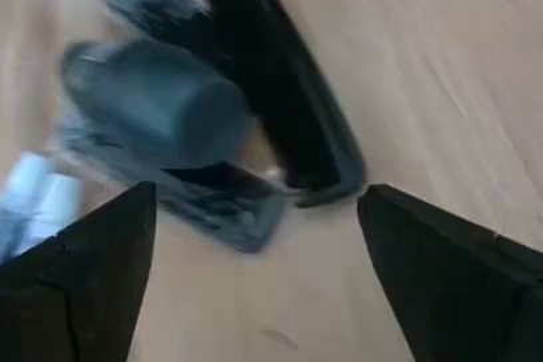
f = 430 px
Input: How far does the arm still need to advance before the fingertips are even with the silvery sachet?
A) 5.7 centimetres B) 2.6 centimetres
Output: A
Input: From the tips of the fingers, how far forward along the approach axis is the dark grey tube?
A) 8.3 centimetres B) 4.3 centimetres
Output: B
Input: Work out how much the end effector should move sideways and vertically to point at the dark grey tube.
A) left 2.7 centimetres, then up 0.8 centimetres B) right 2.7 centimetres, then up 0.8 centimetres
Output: A
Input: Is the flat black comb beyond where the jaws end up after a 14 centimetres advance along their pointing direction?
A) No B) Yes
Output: A
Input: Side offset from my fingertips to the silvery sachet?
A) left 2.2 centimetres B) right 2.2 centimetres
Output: A
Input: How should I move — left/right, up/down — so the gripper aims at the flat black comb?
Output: right 1.6 centimetres, then up 1.2 centimetres
